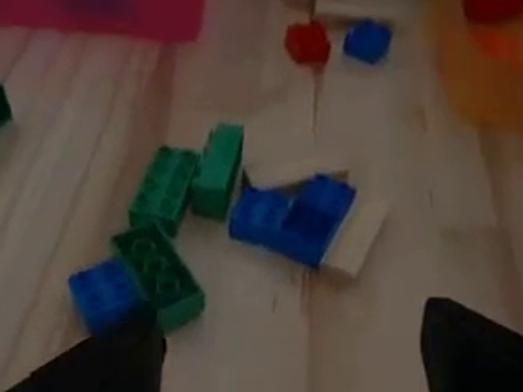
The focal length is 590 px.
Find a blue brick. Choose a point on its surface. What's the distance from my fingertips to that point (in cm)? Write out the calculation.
Where the fingertips would meet: pixel (302, 336), depth: about 11.0 cm
Blue brick: pixel (104, 290), depth: about 33.5 cm
Ahead = object depth - fingertip depth = 33.5 - 11.0 = 22.5 cm
Right of the fingertips: about -9.1 cm
Down from the fingertips: about 1.3 cm
Total distance = sqrt(ahead^2 + right^2 + down^2) = sqrt(22.5^2 + (-9.1)^2 + 1.3^2) = 24.3 cm
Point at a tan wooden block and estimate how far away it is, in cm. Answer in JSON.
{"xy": [363, 221], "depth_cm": 38.8}
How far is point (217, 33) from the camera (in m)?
0.547
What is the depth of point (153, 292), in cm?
34.1
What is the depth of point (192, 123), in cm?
46.4
